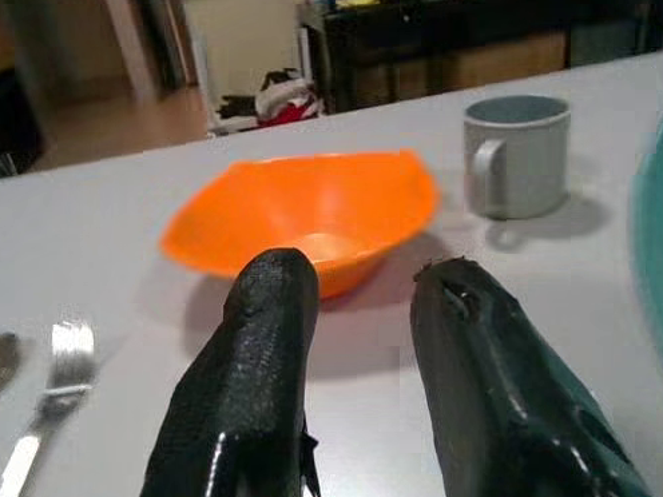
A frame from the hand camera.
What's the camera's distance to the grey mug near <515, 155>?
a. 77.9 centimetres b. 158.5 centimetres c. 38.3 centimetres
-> c. 38.3 centimetres
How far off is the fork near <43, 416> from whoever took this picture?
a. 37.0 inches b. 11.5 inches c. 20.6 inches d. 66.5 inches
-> b. 11.5 inches
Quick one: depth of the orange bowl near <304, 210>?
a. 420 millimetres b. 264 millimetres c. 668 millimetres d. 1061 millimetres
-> a. 420 millimetres
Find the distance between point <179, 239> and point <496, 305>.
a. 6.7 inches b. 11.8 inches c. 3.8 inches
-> b. 11.8 inches
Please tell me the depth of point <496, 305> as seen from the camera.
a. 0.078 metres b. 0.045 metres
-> a. 0.078 metres
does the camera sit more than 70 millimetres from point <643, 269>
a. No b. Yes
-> b. Yes
